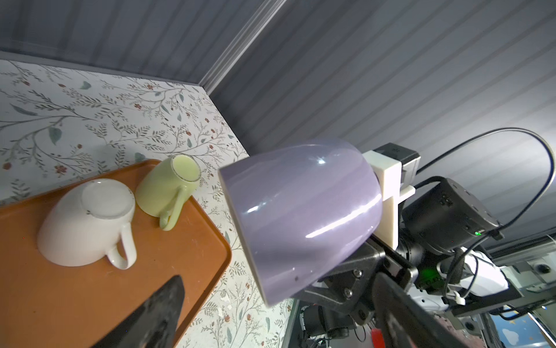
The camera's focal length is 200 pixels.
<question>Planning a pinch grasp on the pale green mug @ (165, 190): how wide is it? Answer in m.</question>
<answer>about 0.081 m</answer>
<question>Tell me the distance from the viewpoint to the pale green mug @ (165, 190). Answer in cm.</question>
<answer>about 32.8 cm</answer>
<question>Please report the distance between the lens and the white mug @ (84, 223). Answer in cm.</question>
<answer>about 21.1 cm</answer>
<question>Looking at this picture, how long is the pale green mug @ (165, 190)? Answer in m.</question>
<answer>about 0.121 m</answer>
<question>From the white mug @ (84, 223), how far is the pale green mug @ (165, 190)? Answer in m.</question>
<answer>about 0.121 m</answer>
